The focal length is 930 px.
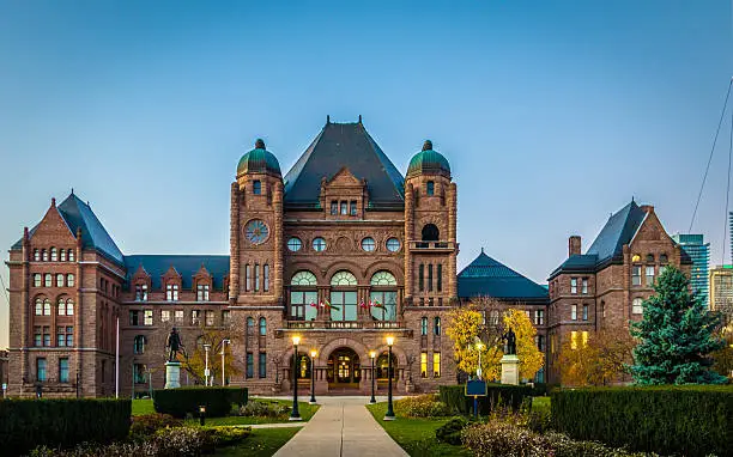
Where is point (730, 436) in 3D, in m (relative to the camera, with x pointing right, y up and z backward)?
(8.65, -4.95, -22.14)

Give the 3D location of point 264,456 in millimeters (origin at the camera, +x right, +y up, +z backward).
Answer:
(-3096, -6897, -28125)

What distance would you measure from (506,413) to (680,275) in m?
10.2

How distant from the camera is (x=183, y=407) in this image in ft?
148

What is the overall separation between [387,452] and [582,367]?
2029 inches

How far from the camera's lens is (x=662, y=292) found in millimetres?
38625

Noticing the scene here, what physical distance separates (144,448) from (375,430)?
47.5 feet

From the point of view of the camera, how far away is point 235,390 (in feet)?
170

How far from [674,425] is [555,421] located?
24.2 feet

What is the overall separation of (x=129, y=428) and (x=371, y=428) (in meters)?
11.9

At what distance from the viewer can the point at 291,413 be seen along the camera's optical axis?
49312mm

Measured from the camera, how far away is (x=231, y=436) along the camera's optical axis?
106ft

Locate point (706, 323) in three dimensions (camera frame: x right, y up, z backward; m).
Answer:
(13.75, -3.86, -37.69)

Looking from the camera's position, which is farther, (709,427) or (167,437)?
(167,437)

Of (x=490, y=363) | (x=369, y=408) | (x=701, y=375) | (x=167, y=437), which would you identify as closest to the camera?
(x=167, y=437)

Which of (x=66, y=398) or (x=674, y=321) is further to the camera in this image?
(x=674, y=321)

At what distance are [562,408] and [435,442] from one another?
4624 mm

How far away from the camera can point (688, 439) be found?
23.6 meters

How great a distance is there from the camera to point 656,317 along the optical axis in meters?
38.3

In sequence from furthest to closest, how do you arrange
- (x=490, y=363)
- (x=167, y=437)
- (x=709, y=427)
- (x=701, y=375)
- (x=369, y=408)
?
(x=490, y=363), (x=369, y=408), (x=701, y=375), (x=167, y=437), (x=709, y=427)

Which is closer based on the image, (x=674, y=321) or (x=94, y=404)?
(x=94, y=404)

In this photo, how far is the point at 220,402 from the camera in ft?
157

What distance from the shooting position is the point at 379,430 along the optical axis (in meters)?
38.6
